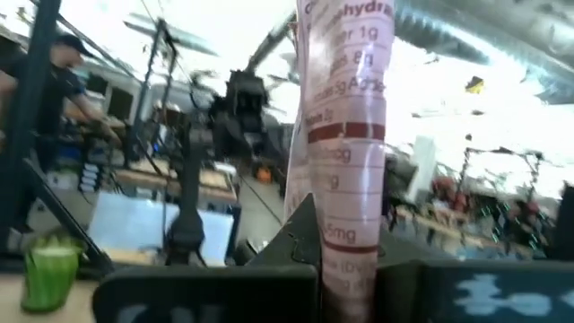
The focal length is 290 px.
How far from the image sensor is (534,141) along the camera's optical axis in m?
3.877

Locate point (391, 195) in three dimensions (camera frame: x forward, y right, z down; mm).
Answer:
(4103, 1490, 489)

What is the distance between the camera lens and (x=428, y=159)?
4.332 m

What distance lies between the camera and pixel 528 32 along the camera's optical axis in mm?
2868

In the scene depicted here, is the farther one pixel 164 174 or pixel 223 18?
pixel 223 18

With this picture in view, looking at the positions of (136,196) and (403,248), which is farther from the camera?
(136,196)

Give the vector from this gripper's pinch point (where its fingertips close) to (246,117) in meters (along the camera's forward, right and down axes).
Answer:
(0.355, -0.074, -0.086)

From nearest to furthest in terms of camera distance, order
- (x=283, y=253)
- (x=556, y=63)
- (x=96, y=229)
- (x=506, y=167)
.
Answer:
(x=283, y=253), (x=96, y=229), (x=556, y=63), (x=506, y=167)

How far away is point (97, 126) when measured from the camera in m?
1.958

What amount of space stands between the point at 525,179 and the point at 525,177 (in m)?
0.036

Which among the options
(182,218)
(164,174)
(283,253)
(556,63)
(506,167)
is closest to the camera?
(283,253)

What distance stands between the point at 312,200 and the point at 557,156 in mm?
5045

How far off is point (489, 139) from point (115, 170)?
184.15 inches

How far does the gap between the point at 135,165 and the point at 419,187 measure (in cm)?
368.5

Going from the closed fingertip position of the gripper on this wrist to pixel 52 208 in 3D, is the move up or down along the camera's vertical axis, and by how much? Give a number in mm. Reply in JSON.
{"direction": "down", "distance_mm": 84}

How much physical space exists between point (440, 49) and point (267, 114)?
11.245 feet

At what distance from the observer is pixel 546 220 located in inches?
130.51

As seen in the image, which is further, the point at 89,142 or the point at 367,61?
the point at 89,142

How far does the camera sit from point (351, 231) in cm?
6.5

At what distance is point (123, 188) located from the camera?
1.840 meters

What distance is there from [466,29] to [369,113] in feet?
11.828

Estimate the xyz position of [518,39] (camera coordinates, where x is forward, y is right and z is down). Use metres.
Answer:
(2.929, 2.369, -1.235)

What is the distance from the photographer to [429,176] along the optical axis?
4250mm

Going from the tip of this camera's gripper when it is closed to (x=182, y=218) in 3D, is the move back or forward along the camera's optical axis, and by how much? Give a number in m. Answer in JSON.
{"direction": "forward", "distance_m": 0.587}

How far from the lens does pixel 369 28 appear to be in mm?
71

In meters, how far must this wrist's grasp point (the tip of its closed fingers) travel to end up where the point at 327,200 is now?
0.041

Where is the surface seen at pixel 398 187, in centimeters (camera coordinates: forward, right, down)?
(410.0, 159.1, 37.5)
